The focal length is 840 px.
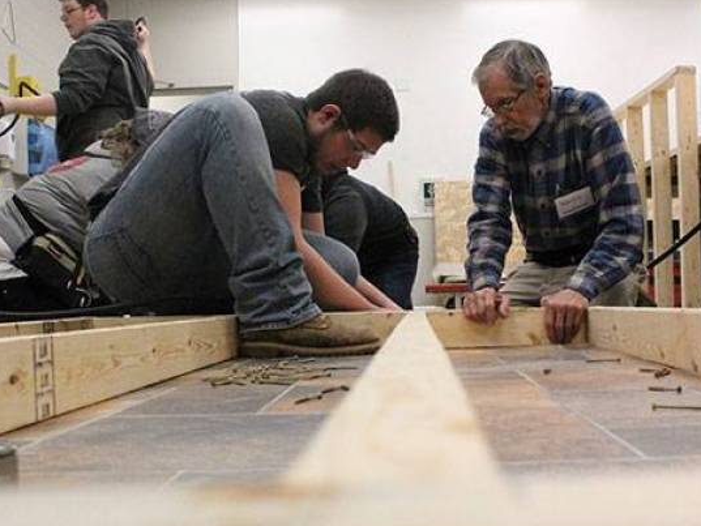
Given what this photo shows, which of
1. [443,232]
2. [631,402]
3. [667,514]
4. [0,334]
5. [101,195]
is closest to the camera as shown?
[667,514]

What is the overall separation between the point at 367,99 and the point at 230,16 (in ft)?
22.0

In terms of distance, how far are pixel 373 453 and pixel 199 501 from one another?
12 centimetres

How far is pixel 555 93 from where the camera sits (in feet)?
8.97

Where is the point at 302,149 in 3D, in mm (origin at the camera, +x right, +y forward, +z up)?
(-126, 2219, 299)

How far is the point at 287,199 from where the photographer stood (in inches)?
86.3

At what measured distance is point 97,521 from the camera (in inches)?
13.1

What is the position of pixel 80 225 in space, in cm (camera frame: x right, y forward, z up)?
(-86, 274, 12)

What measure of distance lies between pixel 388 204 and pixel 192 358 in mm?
1892

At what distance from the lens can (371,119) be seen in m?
2.28

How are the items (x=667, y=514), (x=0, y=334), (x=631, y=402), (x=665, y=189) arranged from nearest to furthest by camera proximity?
(x=667, y=514) → (x=631, y=402) → (x=0, y=334) → (x=665, y=189)

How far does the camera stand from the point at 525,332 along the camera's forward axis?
7.84ft

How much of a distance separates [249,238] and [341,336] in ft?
1.17

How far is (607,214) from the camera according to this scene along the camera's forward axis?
2608 millimetres

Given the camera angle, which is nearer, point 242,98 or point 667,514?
point 667,514

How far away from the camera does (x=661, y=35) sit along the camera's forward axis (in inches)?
326

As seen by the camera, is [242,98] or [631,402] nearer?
[631,402]

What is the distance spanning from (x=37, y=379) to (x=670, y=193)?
11.6 ft

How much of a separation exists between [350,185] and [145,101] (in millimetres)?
1029

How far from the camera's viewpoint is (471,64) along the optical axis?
8436 millimetres

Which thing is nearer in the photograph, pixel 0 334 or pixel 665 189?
pixel 0 334

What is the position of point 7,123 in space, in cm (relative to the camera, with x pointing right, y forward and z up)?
(-239, 600, 97)

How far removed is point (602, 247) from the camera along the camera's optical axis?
8.29ft
